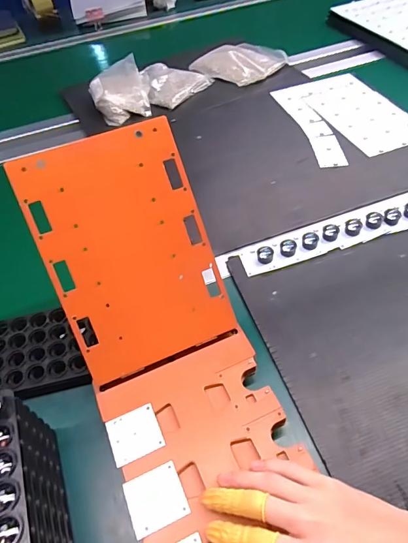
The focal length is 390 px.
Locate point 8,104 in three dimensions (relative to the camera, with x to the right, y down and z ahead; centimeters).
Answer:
(-58.6, -50.0, 117.5)

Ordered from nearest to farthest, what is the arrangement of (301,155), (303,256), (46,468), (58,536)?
1. (58,536)
2. (46,468)
3. (303,256)
4. (301,155)

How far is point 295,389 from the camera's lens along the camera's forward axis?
1.377 feet

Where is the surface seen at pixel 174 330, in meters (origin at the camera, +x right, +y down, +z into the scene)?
(-0.031, 0.062, 0.415)

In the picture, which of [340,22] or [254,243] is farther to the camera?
[340,22]

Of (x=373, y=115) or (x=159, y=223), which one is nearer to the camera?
(x=159, y=223)

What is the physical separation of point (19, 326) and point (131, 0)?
3.693 ft

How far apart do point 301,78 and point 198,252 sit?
63.4cm

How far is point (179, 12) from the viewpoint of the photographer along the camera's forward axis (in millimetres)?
1225

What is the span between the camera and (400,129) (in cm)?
69.7

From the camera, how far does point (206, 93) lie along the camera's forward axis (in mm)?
824

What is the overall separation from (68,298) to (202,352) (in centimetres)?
15.0

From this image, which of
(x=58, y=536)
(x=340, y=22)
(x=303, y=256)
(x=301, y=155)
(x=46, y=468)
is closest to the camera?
(x=58, y=536)

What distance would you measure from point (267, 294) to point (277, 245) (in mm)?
80

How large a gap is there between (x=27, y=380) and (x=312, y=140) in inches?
23.08

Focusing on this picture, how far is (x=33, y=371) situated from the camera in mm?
439

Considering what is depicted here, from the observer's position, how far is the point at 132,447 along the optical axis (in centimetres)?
36.8

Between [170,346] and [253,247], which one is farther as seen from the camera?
[253,247]

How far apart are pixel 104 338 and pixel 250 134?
19.42 inches

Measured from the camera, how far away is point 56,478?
1.239ft

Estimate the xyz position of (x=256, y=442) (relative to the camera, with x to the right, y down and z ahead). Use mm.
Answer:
(49, 159, 364)

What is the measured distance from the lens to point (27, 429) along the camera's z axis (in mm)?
352

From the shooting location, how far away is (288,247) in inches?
20.91
